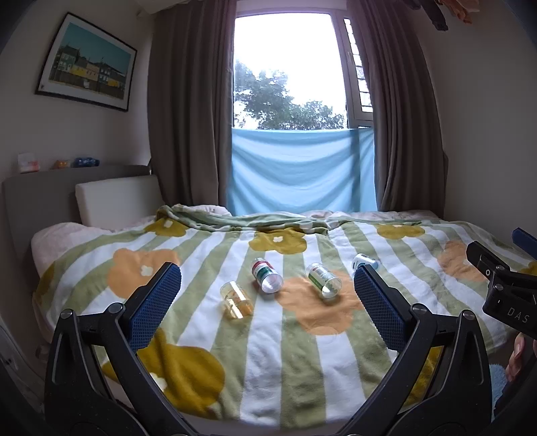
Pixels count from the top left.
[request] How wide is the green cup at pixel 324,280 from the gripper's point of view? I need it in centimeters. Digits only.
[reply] 5
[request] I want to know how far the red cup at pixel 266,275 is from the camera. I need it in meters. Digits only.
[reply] 0.55
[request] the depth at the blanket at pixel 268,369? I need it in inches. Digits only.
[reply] 12
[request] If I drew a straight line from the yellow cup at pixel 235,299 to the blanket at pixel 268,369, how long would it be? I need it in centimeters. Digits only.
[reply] 20
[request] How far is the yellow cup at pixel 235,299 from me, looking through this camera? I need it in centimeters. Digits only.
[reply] 46
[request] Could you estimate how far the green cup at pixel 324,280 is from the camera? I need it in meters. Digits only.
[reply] 0.50
